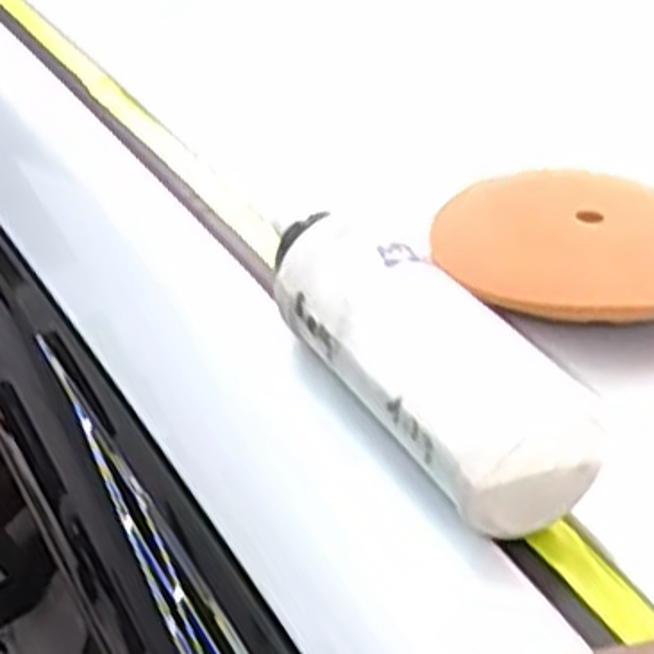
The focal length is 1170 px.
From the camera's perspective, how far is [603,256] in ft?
1.870

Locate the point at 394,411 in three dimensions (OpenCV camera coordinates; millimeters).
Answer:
(24, 31, 424)

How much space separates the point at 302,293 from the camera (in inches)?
18.75

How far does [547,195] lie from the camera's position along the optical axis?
0.584 m

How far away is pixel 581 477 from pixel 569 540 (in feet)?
0.075

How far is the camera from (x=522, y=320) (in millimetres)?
549

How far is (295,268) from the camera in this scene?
478mm

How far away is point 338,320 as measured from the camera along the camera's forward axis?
17.77 inches

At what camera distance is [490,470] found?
1.255 feet

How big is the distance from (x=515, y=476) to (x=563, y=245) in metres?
0.211

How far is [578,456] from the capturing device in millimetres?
401

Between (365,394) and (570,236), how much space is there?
0.185m

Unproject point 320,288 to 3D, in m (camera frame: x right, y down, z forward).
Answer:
(-0.003, -0.015, 0.461)

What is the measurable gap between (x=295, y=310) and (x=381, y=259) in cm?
4.4

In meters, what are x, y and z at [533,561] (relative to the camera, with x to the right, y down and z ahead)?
(0.073, 0.083, 0.414)

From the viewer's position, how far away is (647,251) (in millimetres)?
561

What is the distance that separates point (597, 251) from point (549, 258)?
2.3 cm
